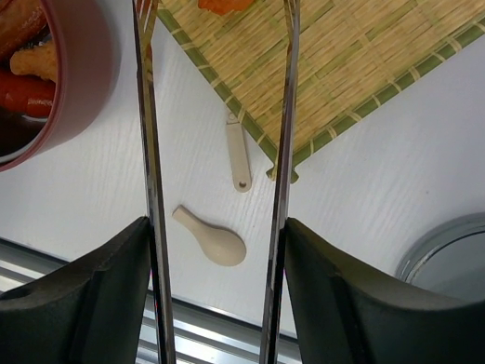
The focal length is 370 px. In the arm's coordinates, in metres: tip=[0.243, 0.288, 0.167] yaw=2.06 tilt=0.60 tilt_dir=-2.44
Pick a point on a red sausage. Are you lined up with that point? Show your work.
Red sausage: at (28, 95)
Where the gripper would land if it went straight down: (246, 150)
Offset right in the picture ≈ -0.163 m
Offset up in the picture ≈ 0.046 m
Picture right, in the arm's axes = (cos(yaw), sin(yaw)) = (cos(2.06), sin(2.06)) = (-0.470, 0.883)
Picture up, in the arm's axes = (-sin(yaw), cos(yaw)) = (-0.883, -0.470)
Move = offset right × picture right + offset up × picture up = -0.163 × (-0.470, 0.883) + 0.046 × (-0.883, -0.470) = (0.036, -0.166) m
Goal = tip + move = (0.243, 0.288) + (0.036, -0.166) = (0.279, 0.122) m
Length of the move = √(0.036² + (-0.166)²) = 0.170 m
Lined up (within 0.02 m)? 0.170 ≥ 0.02, so no
